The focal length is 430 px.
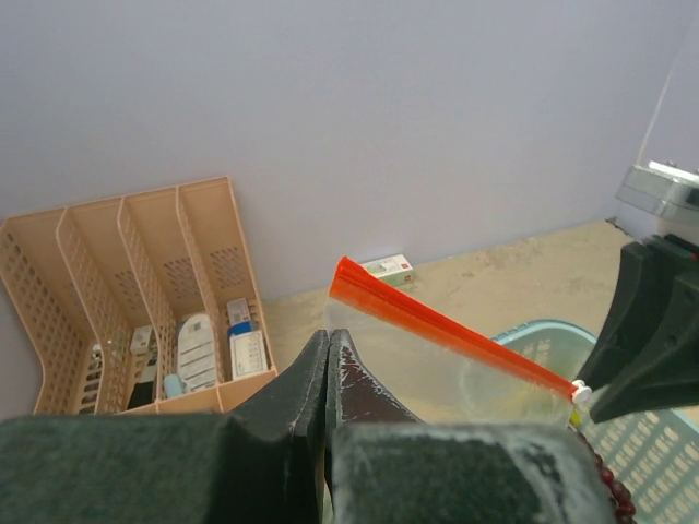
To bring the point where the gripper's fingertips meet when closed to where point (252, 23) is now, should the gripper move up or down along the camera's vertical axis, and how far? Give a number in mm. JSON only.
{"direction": "up", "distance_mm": 360}

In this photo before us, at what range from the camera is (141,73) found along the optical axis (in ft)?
1.887

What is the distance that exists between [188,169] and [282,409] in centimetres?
66.3

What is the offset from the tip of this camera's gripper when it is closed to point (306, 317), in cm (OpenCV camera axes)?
(-8.4, 7.3, 66.0)

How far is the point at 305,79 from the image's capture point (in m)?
0.644

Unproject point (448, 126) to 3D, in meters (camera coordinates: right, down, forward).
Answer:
(0.167, -0.250, 0.759)

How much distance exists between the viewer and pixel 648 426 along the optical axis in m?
0.463

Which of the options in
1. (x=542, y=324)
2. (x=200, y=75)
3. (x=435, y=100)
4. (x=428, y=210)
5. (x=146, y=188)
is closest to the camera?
(x=542, y=324)

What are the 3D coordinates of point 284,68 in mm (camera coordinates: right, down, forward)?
(-105, -293, 627)

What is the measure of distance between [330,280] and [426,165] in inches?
11.67

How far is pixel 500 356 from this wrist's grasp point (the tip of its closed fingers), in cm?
11.0

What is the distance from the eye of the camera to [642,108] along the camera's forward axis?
86.7 cm

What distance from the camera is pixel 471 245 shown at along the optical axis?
93.8 cm

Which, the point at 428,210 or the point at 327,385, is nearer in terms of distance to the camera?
the point at 327,385

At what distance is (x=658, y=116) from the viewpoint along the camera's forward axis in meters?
0.877

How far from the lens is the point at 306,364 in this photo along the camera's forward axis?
4.22 inches

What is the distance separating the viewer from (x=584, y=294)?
81.2 centimetres

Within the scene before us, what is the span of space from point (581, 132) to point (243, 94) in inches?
26.30

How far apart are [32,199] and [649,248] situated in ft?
2.495

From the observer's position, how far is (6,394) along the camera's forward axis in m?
0.536

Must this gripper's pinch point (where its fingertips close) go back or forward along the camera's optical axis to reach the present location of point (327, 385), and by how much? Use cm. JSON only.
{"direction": "back", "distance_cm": 5.3}

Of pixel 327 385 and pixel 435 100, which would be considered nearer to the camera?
pixel 327 385

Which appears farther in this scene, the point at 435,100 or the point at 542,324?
the point at 435,100

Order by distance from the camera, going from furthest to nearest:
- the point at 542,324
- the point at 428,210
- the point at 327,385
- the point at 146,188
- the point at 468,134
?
the point at 428,210
the point at 468,134
the point at 146,188
the point at 542,324
the point at 327,385

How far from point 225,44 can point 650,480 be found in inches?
30.01

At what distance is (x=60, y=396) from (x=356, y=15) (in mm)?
716

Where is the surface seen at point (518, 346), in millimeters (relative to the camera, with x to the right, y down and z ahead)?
(200, 99, 519)
